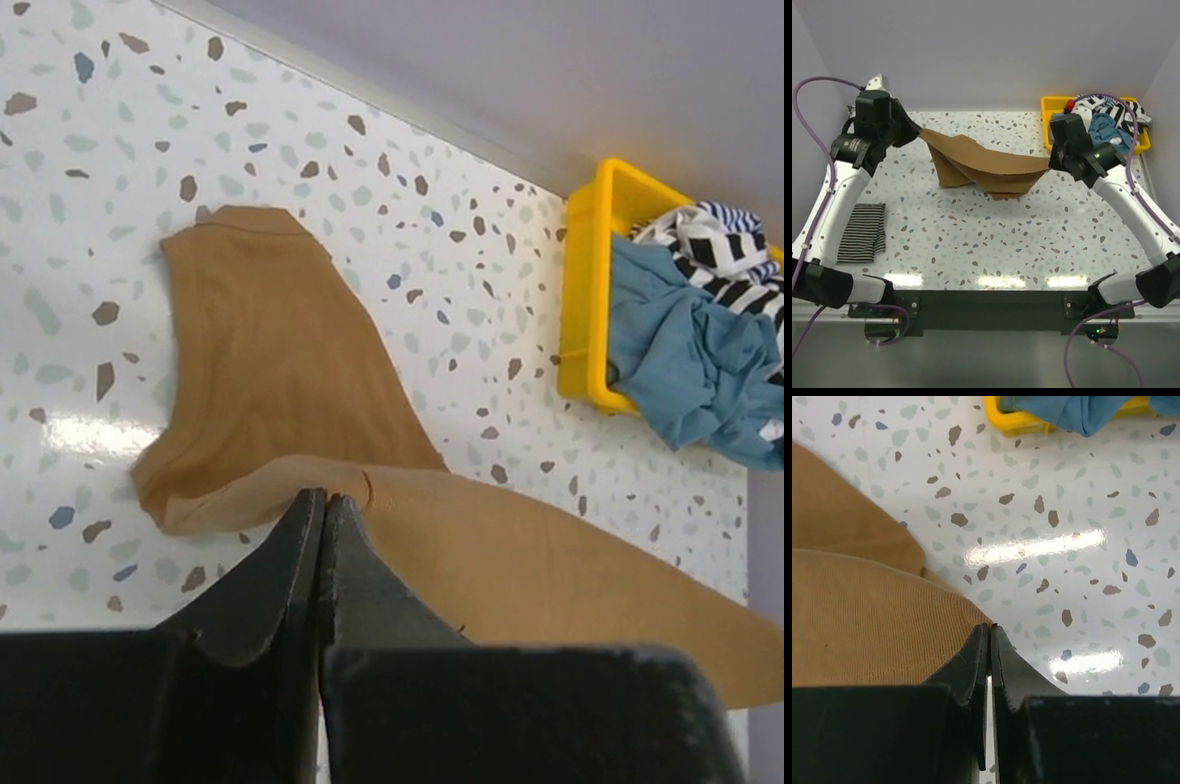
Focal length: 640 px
> between point column 399, row 28 and point column 525, row 479 which is further from camera
The farther one is point column 525, row 479.
> Given the yellow tray at column 580, row 278 and point column 742, row 555, return the one closer to the camera.
The closer one is the yellow tray at column 580, row 278.
> Compute the depth of point column 448, row 391 in camera coordinates.
Looks like 564 millimeters.
> Could you estimate how far point column 567, row 315 is from the camera?
641 millimeters, roughly.
> ok so point column 553, row 201 and point column 219, row 438, which one is further away from the camera in this shot
Point column 553, row 201 is further away.
